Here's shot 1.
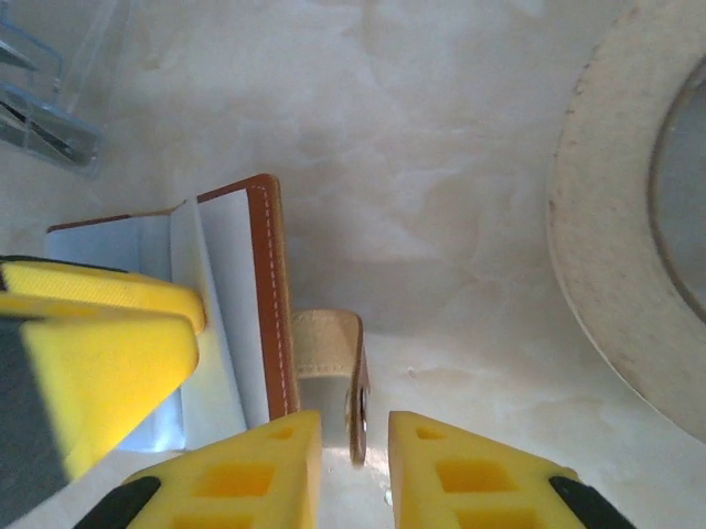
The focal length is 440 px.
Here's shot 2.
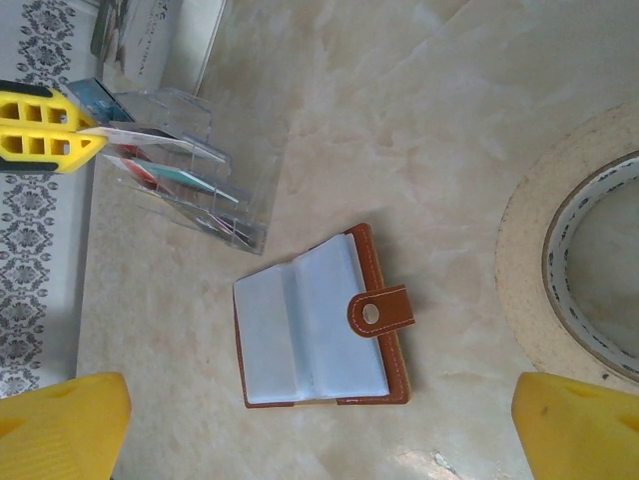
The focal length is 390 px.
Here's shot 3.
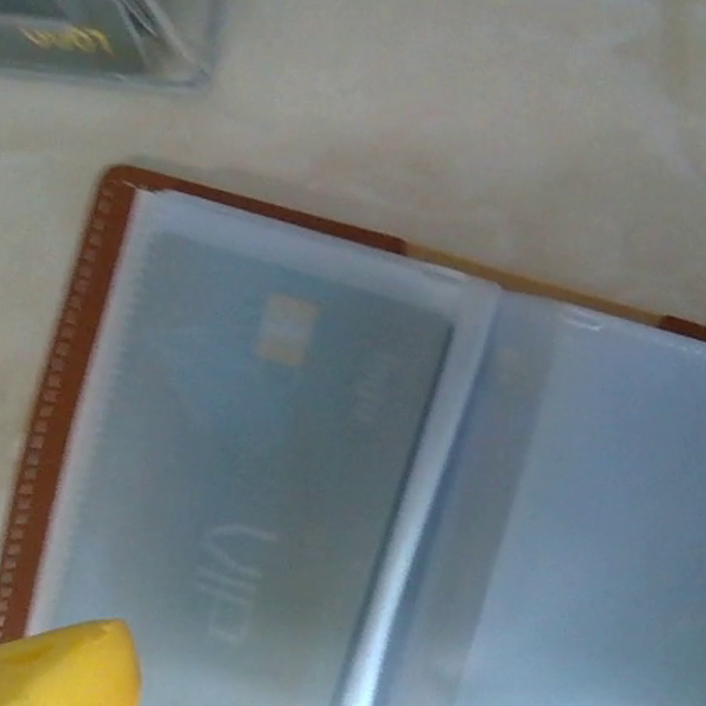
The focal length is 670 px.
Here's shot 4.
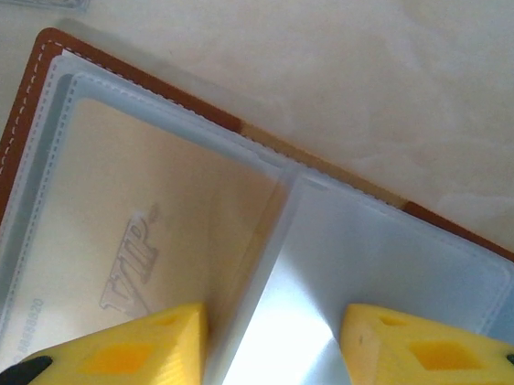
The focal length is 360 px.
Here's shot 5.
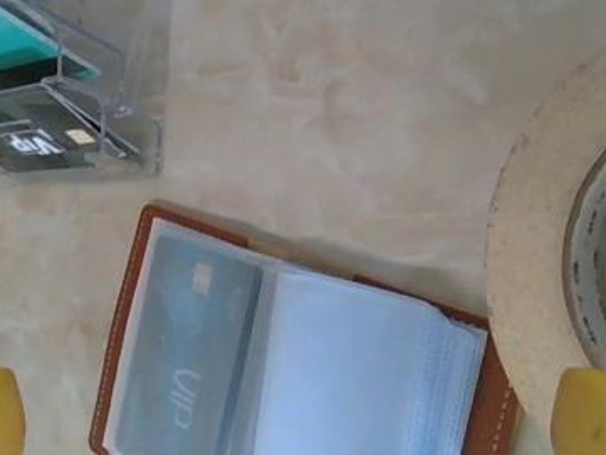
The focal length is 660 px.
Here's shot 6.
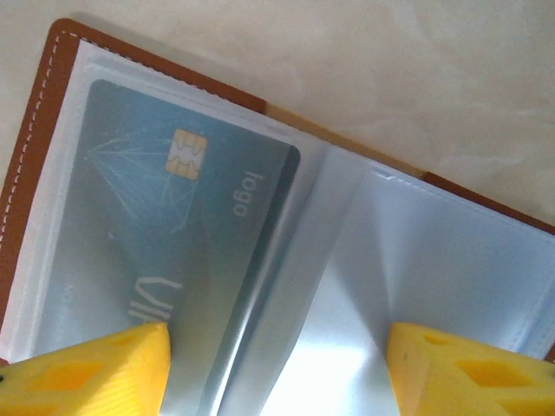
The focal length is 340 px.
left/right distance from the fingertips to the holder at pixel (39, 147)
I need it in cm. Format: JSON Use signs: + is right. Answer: {"right_cm": -6.3}
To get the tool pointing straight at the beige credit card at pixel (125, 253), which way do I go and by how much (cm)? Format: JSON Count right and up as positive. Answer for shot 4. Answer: {"right_cm": -4.0, "up_cm": 1.7}
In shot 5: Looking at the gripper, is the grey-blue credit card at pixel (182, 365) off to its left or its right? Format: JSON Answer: {"result": "left"}
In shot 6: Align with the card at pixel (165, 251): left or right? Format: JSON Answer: {"result": "left"}
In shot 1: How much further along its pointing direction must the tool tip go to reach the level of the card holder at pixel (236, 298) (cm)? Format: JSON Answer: {"result_cm": 4.8}
